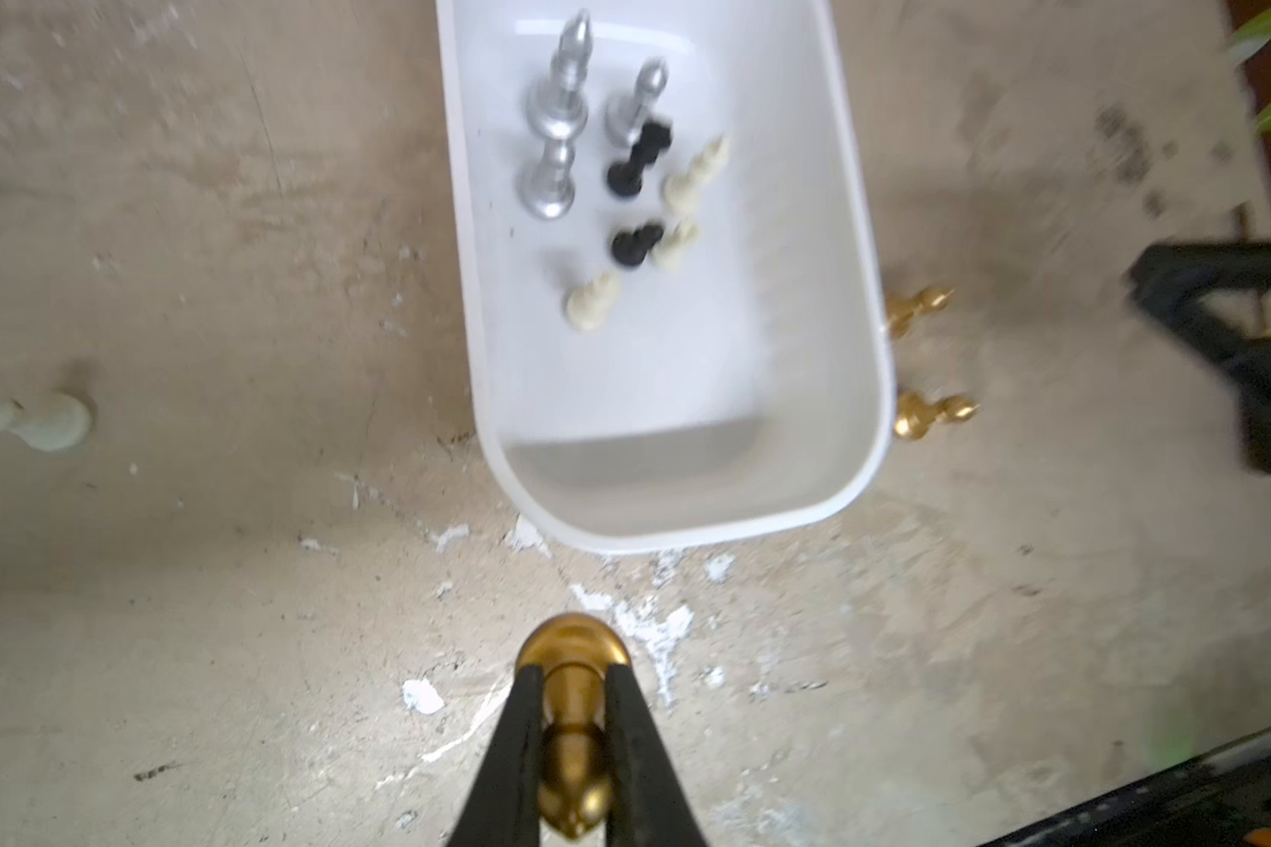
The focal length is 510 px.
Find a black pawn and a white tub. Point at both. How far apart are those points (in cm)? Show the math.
Black pawn: at (626, 172), depth ≈ 24.0 cm
White tub: at (698, 425), depth ≈ 24.9 cm
Difference in the image plane ≈ 11.7 cm
Depth difference = 24.9 - 24.0 = 0.9 cm
Total distance = √(difference in the image plane² + depth difference²) = √(11.7² + 0.9²) = 11.7 cm
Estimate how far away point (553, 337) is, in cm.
23.7
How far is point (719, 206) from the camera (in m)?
0.268
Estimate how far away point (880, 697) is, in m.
0.260
